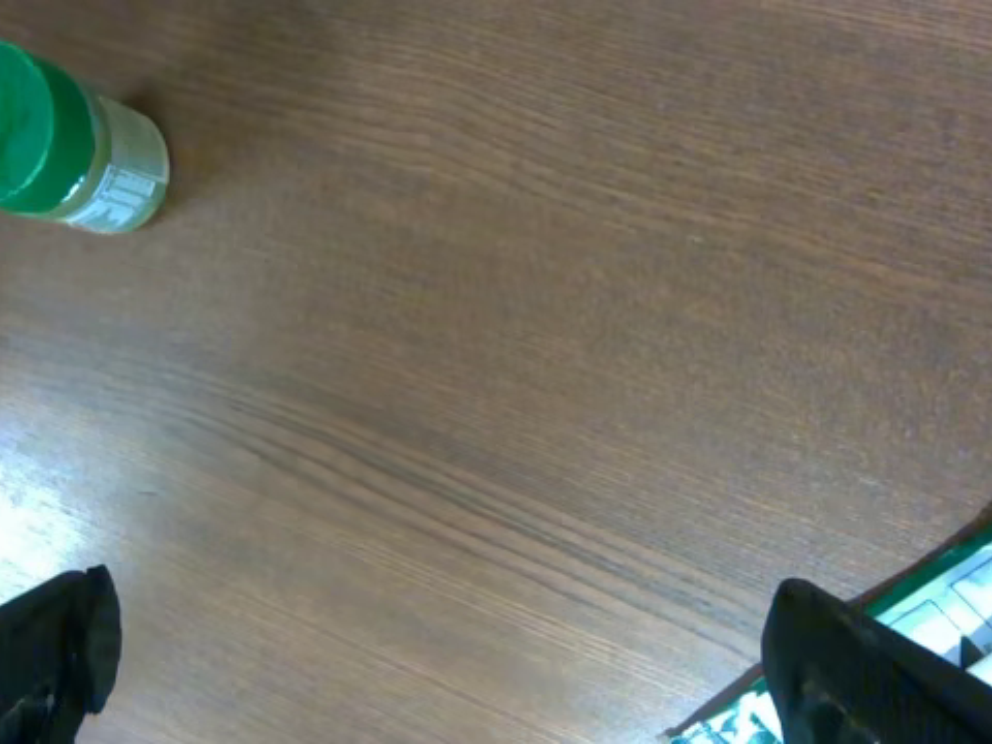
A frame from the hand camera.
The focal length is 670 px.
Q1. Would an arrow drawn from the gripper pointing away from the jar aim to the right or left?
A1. right

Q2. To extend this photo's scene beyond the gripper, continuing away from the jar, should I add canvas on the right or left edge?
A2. right

